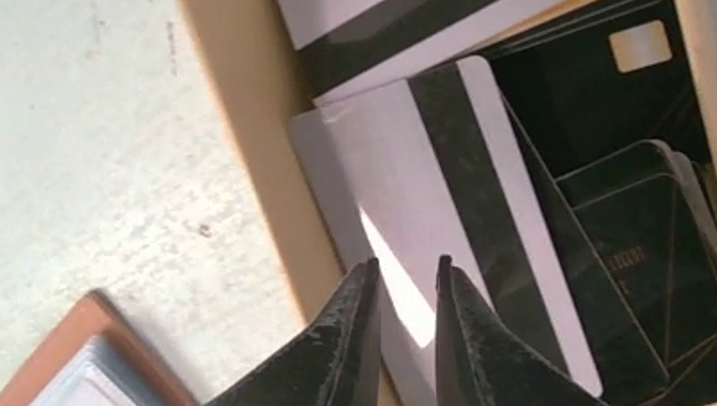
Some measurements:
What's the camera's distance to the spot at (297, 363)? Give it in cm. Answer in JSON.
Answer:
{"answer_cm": 9.5}
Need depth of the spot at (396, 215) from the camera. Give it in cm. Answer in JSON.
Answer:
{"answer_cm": 18.1}
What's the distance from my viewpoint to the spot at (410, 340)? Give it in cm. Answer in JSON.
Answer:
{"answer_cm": 18.8}
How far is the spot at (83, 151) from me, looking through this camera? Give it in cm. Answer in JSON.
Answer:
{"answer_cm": 26.0}
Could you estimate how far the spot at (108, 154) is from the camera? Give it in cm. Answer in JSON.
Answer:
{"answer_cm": 25.5}
